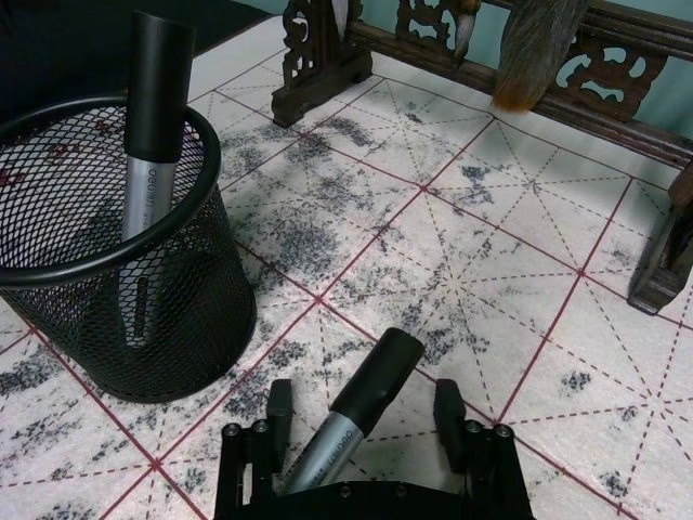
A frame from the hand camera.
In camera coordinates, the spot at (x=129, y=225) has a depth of 154 mm.
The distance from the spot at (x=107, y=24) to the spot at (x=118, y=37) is 31 mm.
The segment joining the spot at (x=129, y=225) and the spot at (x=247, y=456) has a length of 92 mm.
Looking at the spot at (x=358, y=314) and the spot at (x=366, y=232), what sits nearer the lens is the spot at (x=358, y=314).
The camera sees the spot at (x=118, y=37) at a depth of 395 mm.
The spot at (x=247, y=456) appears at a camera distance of 140 mm.
